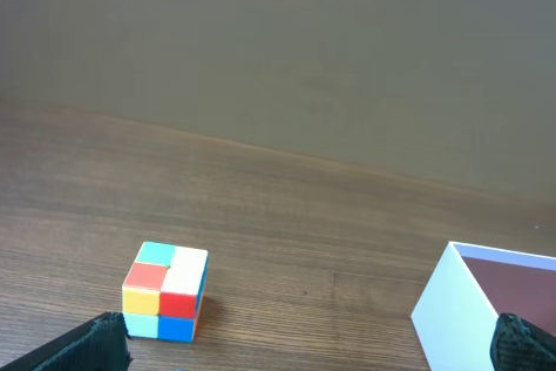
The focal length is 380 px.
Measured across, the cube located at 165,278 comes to 52 mm.
